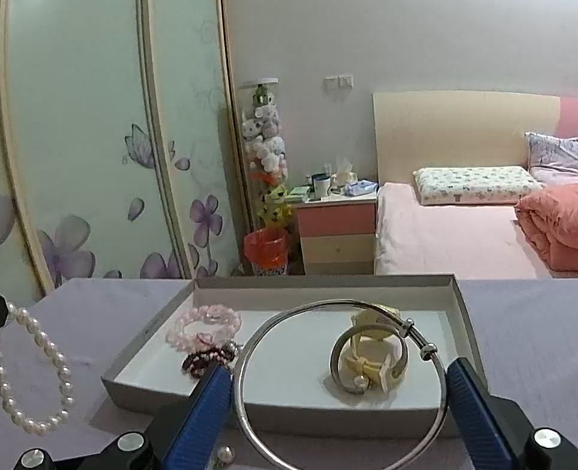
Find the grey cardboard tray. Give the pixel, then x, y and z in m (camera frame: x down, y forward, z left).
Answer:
(281, 412), at (0.127, 0.245, 0.008)

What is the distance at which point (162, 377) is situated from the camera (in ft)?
1.130

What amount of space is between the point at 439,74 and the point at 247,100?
1.181 meters

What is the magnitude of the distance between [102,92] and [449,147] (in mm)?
1841

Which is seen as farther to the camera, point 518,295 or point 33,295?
point 33,295

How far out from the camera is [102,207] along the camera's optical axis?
4.144 ft

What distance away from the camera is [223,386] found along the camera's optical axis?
110 millimetres

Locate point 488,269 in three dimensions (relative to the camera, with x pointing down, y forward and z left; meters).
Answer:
(0.104, 1.088, -0.650)

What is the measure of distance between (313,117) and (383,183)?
60.4 cm

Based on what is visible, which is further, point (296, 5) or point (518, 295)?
point (296, 5)

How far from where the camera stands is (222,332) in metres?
0.395

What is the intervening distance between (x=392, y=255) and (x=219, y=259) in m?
1.141

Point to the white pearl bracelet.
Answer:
(35,379)

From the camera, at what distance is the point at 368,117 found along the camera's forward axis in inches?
85.15

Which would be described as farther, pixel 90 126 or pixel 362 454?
pixel 90 126

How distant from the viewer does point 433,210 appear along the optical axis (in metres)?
1.669

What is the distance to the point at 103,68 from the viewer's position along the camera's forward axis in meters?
1.222

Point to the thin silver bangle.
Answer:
(341, 391)

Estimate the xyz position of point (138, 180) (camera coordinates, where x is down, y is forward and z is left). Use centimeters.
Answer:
(-23.7, 148.0, 64.1)

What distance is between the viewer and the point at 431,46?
191.5cm
